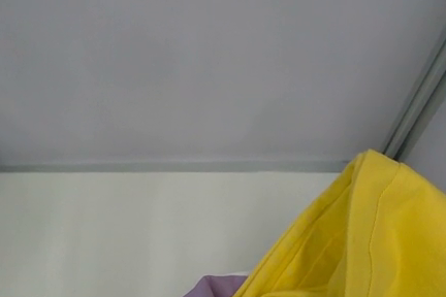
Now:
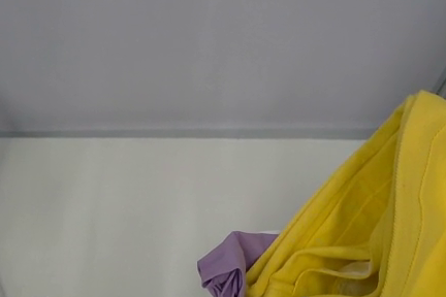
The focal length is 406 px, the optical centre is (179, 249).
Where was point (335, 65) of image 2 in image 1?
[300, 105]
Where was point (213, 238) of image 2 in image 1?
[190, 270]
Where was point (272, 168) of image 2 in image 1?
[245, 200]
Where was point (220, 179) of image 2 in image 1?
[196, 212]
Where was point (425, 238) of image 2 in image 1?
[376, 285]
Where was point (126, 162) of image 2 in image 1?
[105, 196]
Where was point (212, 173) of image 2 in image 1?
[188, 206]
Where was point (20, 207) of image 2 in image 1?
[1, 242]
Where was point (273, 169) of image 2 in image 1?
[246, 201]
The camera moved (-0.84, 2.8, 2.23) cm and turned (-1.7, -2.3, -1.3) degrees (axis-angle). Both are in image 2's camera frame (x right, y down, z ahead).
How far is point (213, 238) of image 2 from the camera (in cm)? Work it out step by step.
In image 1: (190, 270)
Lens distortion: small
Corrected for the turn = (190, 270) rotated by (1.7, 2.3, 1.3) degrees = (206, 258)
Parallax in y = 258 − 238 = 20 px
Pixels from centre = 258 − 249 = 9 px
Depth = (focal length × move down − pixels from centre × move ahead) ÷ parallax = (406 × 2.8 − 9 × 2.23) ÷ 20 = (1136.8 − 20.07) ÷ 20 = 1116.73 ÷ 20 = 55.8 cm
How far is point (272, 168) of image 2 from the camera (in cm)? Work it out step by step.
In image 1: (245, 200)
Lens distortion: small
Corrected for the turn = (245, 200) rotated by (1.7, 2.3, 1.3) degrees = (263, 189)
Parallax in y = 189 − 168 = 21 px
Pixels from centre = 189 − 249 = -60 px
Depth = (focal length × move down − pixels from centre × move ahead) ÷ parallax = (406 × 2.8 − (-60) × 2.23) ÷ 21 = (1136.8 − (-133.8)) ÷ 21 = 1270.6 ÷ 21 = 60.5 cm
